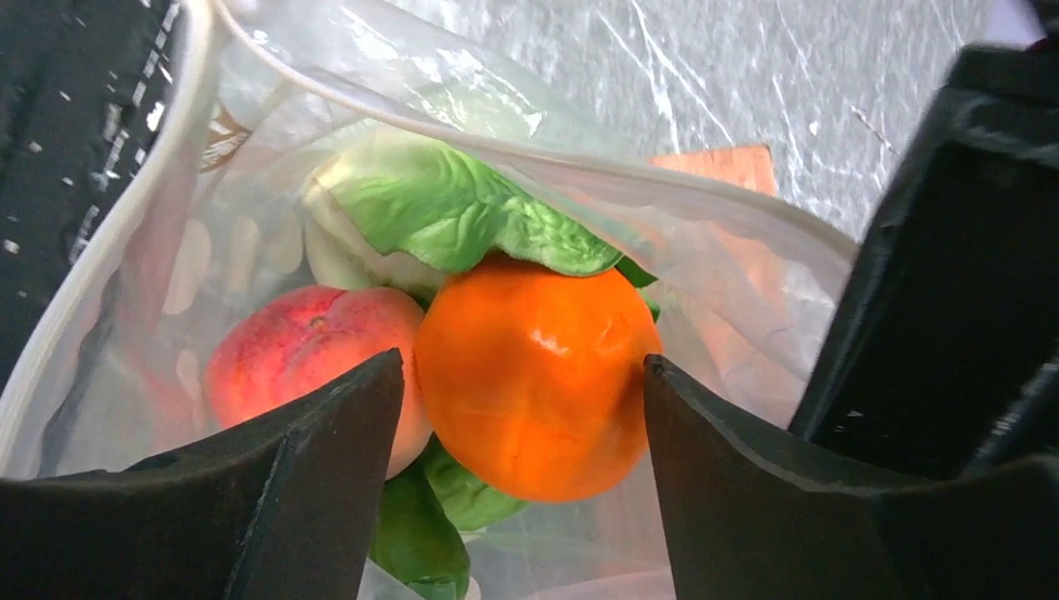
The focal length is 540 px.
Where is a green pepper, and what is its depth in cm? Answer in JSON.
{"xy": [417, 550], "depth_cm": 17.7}
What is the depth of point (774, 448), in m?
0.083
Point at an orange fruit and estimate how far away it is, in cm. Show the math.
Location: (535, 338)
Endpoints: (517, 498), (548, 270)
Apparent size = sqrt((548 - 517)^2 + (498 - 270)^2) = 230 px
Real size ≈ 6.8 cm
Distance from the camera = focal length * real size / apparent size = 540 * 6.8 / 230 = 16.0 cm
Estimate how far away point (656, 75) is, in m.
0.388
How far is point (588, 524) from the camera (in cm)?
37.6
